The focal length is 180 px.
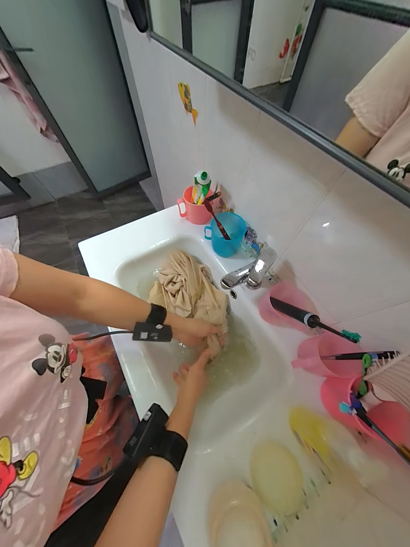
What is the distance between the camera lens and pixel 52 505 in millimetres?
163

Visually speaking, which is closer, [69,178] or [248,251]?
[248,251]

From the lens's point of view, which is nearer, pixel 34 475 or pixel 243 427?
pixel 34 475

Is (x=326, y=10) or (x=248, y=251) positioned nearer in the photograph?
(x=248, y=251)

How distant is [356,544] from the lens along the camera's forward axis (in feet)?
0.779

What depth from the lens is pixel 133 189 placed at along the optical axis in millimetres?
1795

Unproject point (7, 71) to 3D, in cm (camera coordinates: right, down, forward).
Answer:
(-116.5, -119.0, 106.5)

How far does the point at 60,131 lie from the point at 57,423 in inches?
73.74

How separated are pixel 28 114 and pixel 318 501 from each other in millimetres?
2287

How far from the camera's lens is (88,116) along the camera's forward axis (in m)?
1.204

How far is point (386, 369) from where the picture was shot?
0.287m

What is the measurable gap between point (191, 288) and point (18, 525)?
1.544 ft

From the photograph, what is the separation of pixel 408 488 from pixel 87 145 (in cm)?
211.7

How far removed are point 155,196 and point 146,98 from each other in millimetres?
1023

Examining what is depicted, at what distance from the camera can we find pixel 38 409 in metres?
0.183

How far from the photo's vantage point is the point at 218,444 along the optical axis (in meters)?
0.380

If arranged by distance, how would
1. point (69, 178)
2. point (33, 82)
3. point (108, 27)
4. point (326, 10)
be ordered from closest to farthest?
point (108, 27) → point (33, 82) → point (326, 10) → point (69, 178)

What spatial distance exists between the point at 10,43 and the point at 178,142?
92.8 centimetres

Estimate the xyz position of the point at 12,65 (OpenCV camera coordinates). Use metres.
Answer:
(-1.083, -1.168, 1.017)

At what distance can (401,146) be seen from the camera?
0.351 metres

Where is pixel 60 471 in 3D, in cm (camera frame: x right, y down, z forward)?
(-14.6, 20.0, 18.3)

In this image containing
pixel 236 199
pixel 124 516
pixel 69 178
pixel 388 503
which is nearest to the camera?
pixel 124 516

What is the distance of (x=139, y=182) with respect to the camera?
1.840 m
